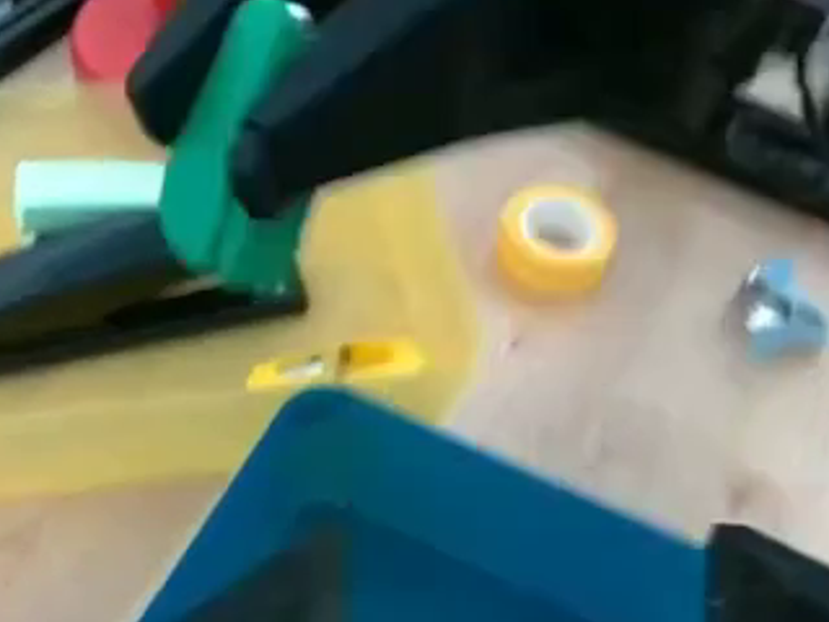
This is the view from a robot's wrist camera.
Suppose a coordinate system puts the green stapler remover at <229, 174> at a lower x than the black stapler at <99, 304>. Toward which image side, right or left, does x increase?
left
Suppose you stand behind the camera facing the same way. Which shoulder, left or right, is the black stapler at <99, 304> farther from?
right
Which side of the green stapler remover at <229, 174> is its far side from the gripper, left or right, as the camera sees it?
left
